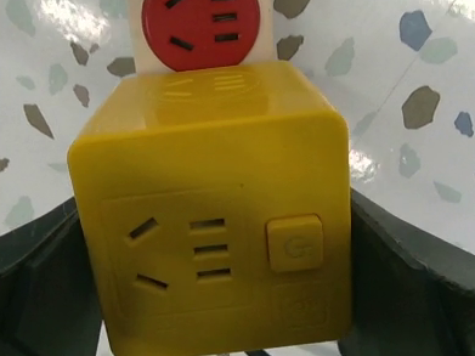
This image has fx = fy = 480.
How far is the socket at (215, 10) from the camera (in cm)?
15.2
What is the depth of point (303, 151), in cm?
9.7
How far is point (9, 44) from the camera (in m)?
0.197
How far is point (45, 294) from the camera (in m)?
0.079
